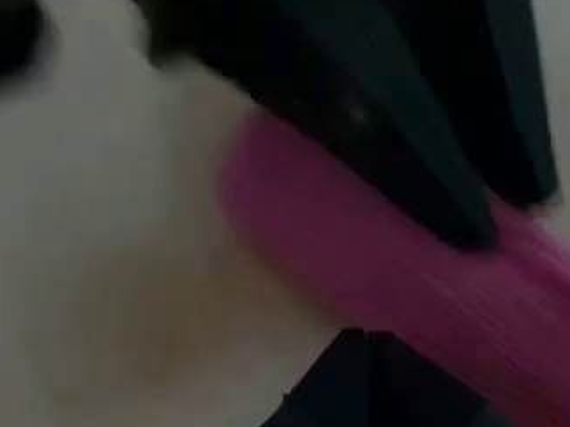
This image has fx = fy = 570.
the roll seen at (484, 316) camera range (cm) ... 10.9
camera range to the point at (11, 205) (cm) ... 15.9
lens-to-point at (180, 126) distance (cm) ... 17.1
